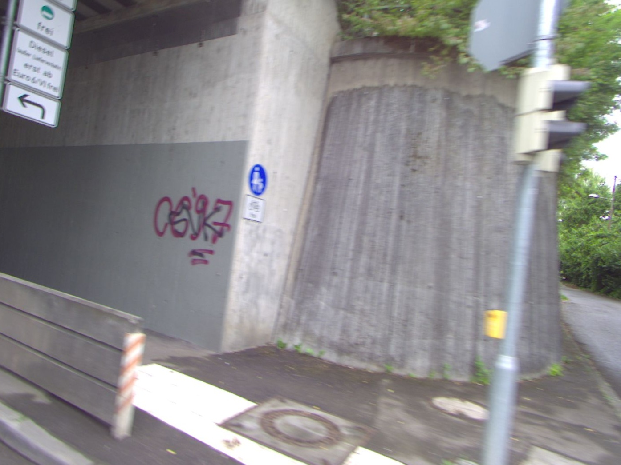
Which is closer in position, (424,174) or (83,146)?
(424,174)

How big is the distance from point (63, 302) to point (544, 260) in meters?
7.66

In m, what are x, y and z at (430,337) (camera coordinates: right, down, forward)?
(1.55, 1.32, 5.80)

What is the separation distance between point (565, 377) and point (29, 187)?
31.6ft

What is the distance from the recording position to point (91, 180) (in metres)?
7.15

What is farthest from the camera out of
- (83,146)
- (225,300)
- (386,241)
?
(83,146)

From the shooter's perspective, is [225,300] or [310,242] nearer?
[225,300]

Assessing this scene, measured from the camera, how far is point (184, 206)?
5.97 m

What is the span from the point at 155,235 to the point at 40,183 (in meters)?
3.42

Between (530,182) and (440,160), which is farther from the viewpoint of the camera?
(440,160)

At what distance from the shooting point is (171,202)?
20.1ft

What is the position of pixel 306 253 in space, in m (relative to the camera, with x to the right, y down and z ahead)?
(-0.06, 0.30, 6.39)

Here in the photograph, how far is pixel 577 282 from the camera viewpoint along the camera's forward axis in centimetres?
3902

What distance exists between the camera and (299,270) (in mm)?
6364

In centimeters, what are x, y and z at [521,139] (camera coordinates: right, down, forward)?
(145, -62, 317)

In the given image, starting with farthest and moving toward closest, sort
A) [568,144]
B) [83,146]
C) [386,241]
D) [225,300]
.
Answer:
[83,146] > [386,241] > [225,300] > [568,144]

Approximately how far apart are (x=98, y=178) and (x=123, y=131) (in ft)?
2.87

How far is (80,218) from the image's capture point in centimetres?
722

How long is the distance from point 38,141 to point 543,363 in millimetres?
9331

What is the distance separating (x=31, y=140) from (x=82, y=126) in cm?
166

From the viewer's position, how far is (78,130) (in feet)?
24.6

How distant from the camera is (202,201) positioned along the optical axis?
5793 millimetres

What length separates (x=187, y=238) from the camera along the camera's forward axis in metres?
5.88
